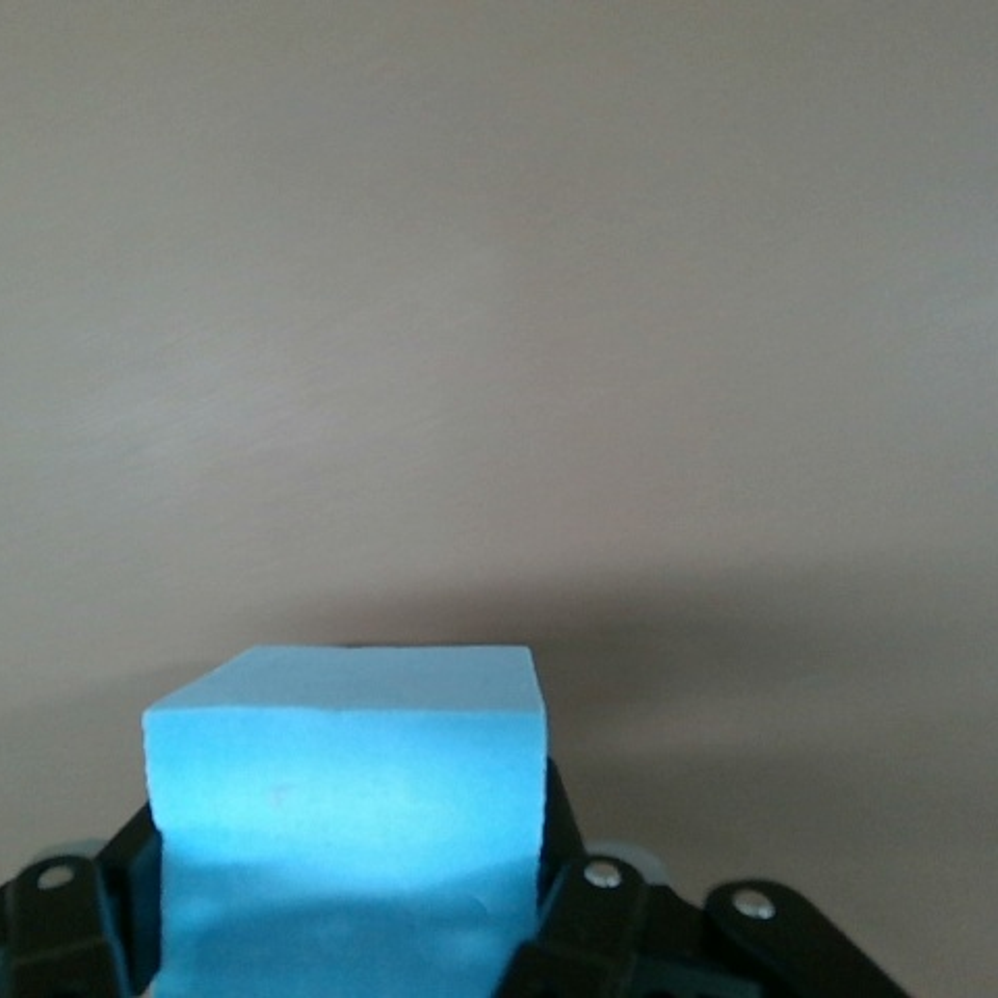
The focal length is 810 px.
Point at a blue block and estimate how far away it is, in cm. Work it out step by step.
Location: (348, 795)
Opposite edges: (156, 822), (541, 822)
Size in pixels = 541 − 156 = 385 px
Real size ≈ 6.0 cm
Distance from the camera = focal length × real size ÷ size in pixels = 810 × 6.0 ÷ 385 = 12.6 cm
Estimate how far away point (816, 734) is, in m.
0.21
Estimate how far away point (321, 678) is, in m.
0.15
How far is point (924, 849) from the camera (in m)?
0.21
